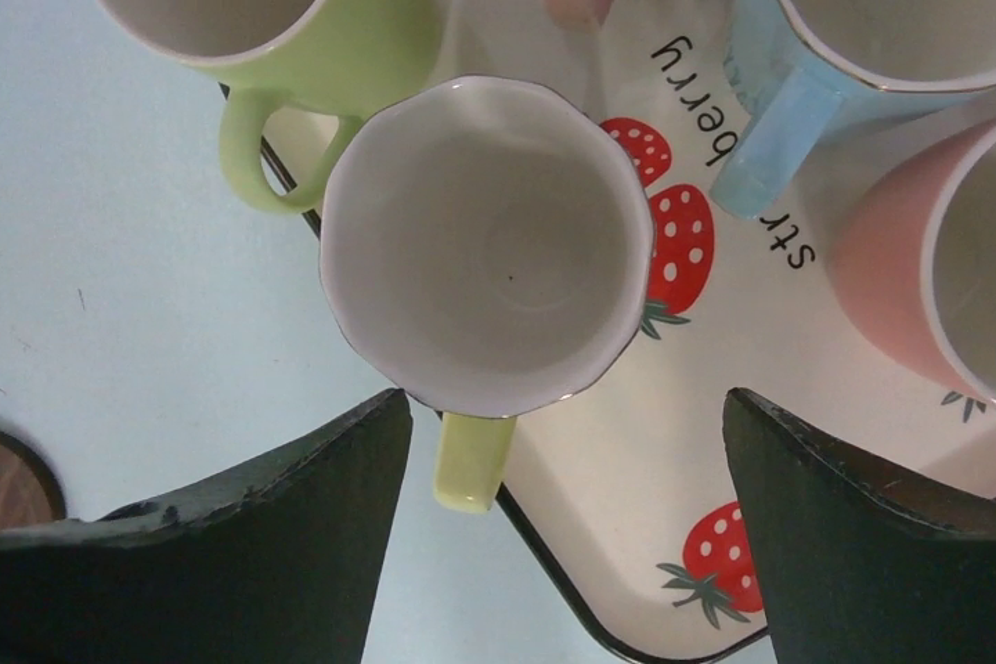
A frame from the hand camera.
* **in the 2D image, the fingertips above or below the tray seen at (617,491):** above
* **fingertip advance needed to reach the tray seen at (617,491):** 3.2 centimetres
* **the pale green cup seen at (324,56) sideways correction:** left 7.0 centimetres
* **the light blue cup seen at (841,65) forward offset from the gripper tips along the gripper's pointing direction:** 5.0 centimetres
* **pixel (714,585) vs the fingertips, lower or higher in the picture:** lower
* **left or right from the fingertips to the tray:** right
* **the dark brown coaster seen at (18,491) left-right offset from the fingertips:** left 27.1 centimetres
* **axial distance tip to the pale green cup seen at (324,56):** 8.8 centimetres
